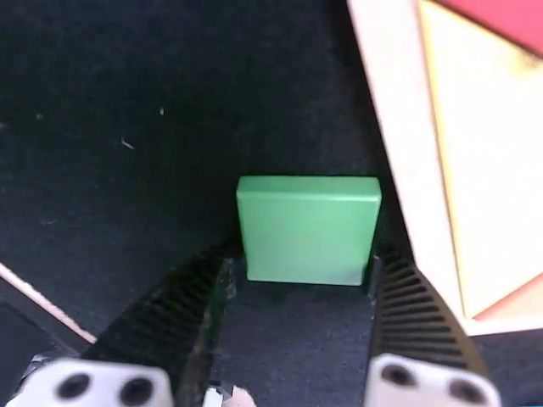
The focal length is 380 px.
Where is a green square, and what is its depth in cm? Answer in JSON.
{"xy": [307, 230], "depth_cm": 10.5}
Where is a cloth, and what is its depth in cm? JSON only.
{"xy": [128, 85], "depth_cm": 8.8}
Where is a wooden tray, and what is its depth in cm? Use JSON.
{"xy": [385, 127], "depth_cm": 8.1}
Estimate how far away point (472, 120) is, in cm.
8.0
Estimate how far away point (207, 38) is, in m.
0.08
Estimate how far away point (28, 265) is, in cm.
13.7
